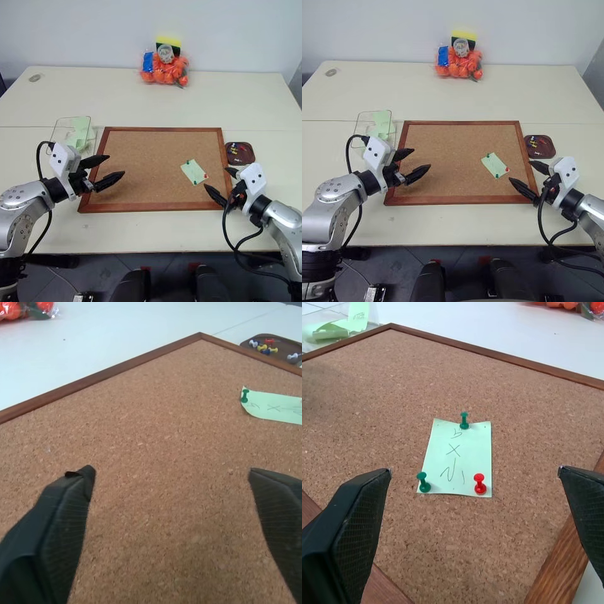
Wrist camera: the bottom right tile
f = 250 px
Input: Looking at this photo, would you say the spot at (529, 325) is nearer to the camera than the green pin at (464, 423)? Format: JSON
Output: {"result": false}
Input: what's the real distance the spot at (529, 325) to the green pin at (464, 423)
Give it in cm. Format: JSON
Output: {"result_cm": 32.0}
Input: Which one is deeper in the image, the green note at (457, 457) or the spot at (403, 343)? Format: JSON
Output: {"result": "spot at (403, 343)"}
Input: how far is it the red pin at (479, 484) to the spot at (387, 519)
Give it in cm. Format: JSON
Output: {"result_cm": 6.2}
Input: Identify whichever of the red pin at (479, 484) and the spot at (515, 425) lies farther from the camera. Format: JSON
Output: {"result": "spot at (515, 425)"}
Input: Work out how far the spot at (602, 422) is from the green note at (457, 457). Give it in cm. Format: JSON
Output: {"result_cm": 13.3}
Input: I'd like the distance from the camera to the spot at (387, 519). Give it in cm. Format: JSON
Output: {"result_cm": 15.0}
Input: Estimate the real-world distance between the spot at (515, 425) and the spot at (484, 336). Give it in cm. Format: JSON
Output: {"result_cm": 24.4}
